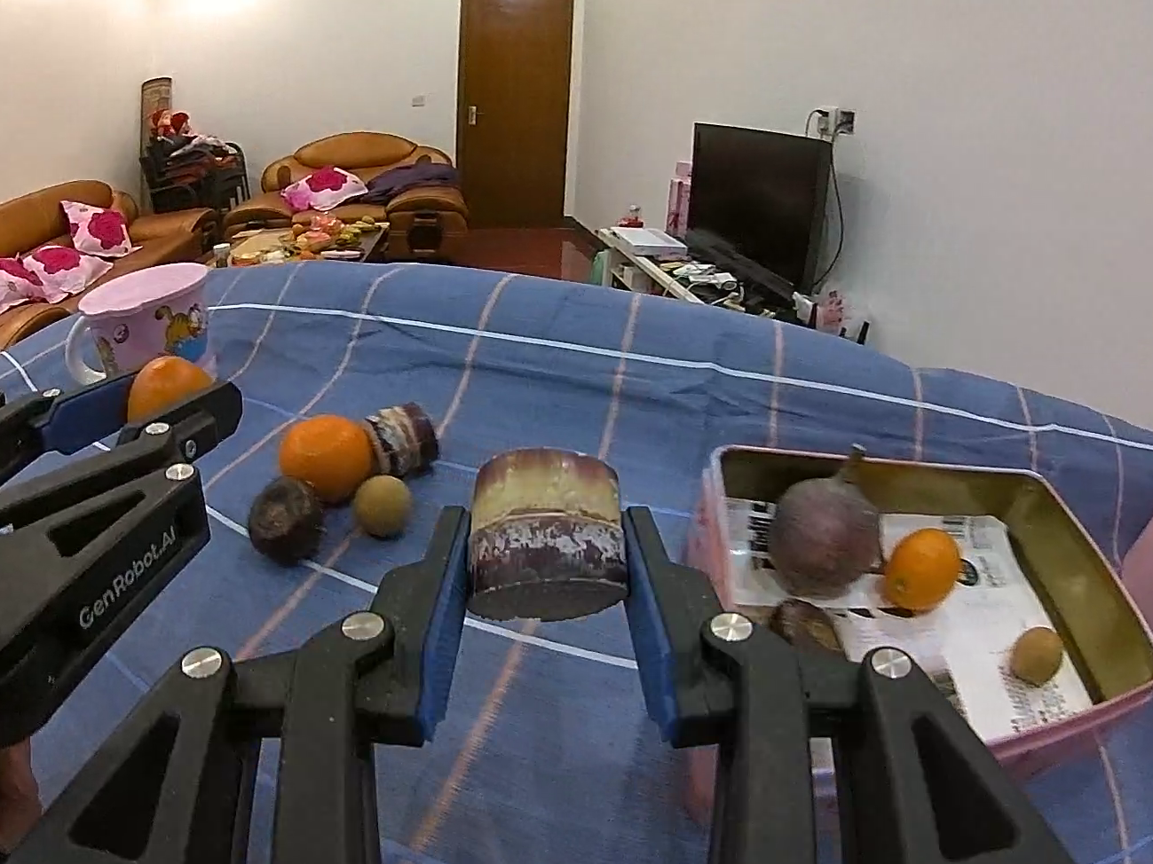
In a top-bottom mirrored copy of this photo, which side shows the large purple fruit @ [825, 540], right or left? -> Right.
Say someone nudges the large purple fruit @ [825, 540] straight away from the middle of the picture. Would it slide right or left? -> Right.
If this photo were printed mirror-reversed across a two-page spread, which page would the small tan fruit @ [384, 505] be on, left or right? -> Right.
